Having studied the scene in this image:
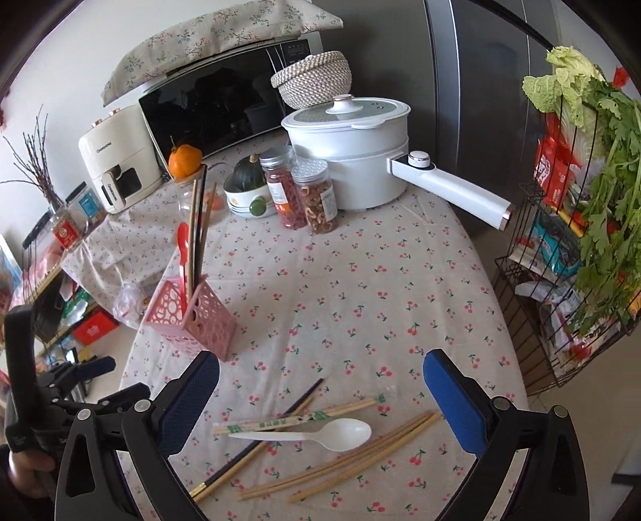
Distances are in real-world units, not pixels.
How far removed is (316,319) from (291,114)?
39.8 cm

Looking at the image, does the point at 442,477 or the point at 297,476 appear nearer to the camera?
the point at 442,477

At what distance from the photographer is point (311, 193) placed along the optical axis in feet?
1.20

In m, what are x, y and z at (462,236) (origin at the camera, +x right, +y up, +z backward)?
(0.239, 0.078, -0.367)

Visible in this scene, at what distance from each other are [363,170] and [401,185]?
10.0 cm

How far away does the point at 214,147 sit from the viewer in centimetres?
52.6

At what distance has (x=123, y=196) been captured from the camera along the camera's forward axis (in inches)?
20.02

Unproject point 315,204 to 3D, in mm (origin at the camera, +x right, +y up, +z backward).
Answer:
(-11, 124, -382)

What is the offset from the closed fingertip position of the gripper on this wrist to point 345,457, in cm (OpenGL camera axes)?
(2.2, -14.0, -7.4)

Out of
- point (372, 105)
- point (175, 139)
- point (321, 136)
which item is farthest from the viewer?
point (175, 139)

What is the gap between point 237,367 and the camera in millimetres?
296

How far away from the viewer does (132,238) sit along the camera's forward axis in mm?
579

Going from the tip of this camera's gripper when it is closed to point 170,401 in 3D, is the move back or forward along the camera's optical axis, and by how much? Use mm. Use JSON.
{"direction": "back", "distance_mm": 63}

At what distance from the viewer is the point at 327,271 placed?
372 mm

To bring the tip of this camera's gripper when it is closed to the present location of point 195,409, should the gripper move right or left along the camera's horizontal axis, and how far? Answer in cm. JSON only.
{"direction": "left", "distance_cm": 5.2}

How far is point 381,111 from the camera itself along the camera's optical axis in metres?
0.34

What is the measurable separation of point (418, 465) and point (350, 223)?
1.263 ft

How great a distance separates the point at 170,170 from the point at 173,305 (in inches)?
12.89

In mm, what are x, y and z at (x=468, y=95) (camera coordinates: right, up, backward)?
(320, 407, -351)

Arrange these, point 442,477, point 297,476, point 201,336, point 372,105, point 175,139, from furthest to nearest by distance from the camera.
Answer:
point 175,139
point 372,105
point 201,336
point 297,476
point 442,477

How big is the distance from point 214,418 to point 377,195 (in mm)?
428

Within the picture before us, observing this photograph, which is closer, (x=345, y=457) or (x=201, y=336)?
(x=345, y=457)

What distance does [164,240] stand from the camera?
63.8 centimetres

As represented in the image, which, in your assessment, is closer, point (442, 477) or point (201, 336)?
point (442, 477)

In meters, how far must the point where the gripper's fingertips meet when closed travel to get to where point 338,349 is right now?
0.17

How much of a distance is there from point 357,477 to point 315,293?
0.805ft

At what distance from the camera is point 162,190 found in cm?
56.5
